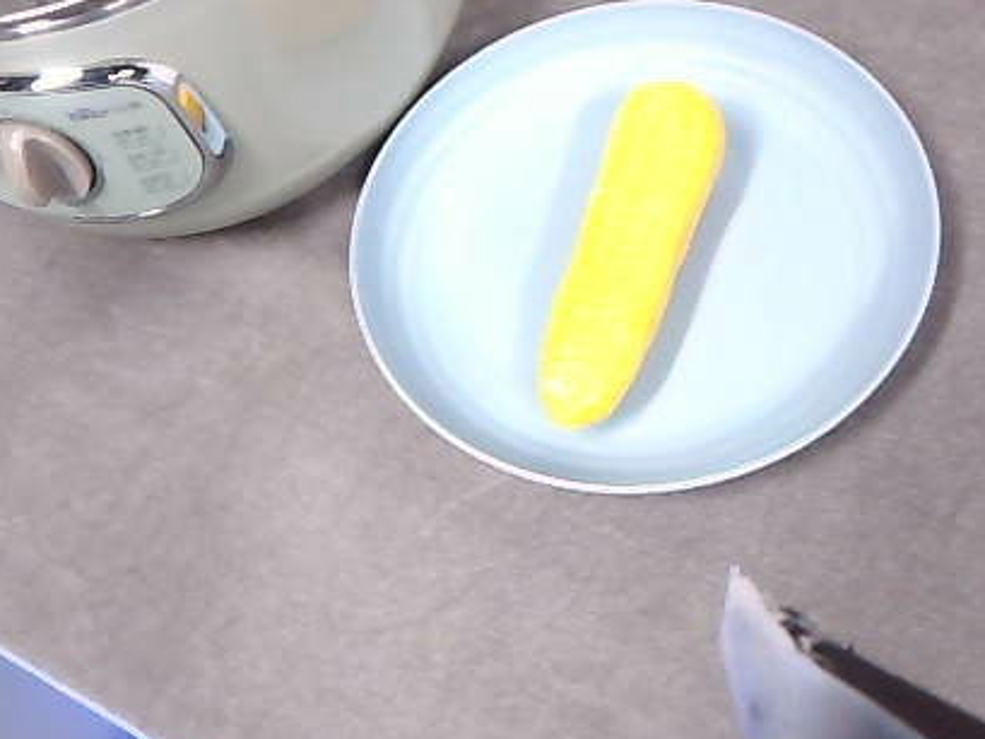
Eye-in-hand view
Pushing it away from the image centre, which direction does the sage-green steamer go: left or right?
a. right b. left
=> b
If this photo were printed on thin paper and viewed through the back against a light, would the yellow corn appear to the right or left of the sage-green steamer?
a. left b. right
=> a
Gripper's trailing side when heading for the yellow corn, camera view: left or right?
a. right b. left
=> b
